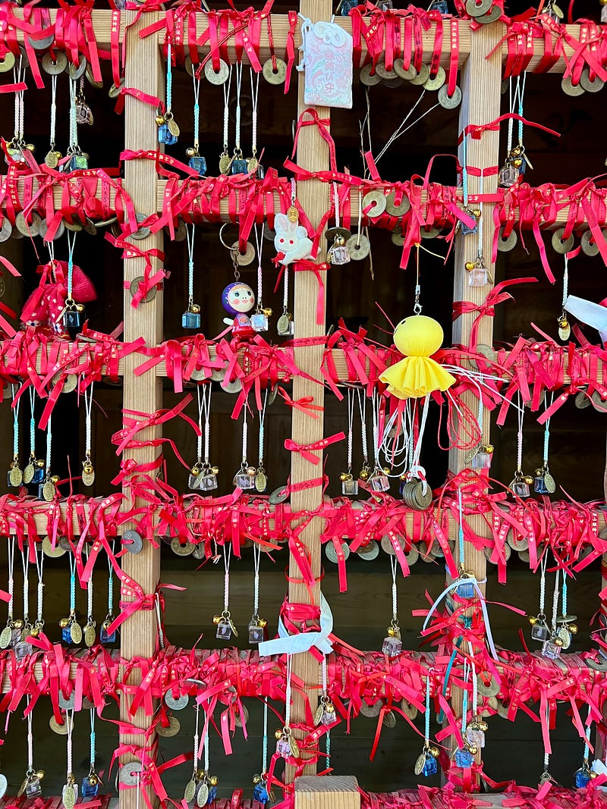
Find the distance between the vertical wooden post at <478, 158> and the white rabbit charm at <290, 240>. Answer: 18.7 cm
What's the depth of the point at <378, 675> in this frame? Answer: 77.5 cm
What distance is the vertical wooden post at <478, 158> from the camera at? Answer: 76.9 cm
